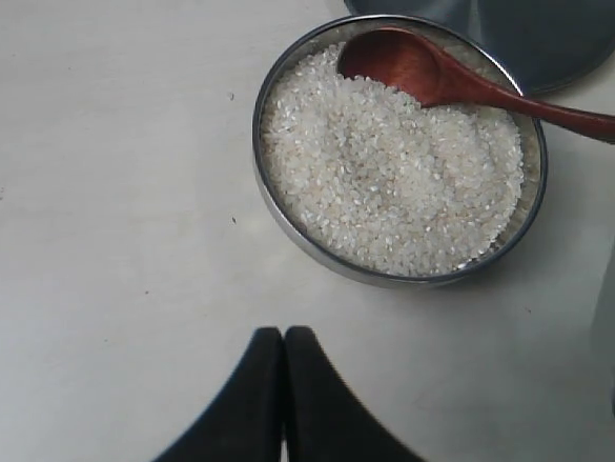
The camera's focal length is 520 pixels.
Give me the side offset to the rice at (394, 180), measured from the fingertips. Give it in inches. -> 2.1 right
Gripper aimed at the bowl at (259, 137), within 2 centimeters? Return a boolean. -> False
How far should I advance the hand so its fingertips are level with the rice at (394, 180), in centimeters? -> 13.5
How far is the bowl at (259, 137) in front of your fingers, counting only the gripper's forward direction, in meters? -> 0.131
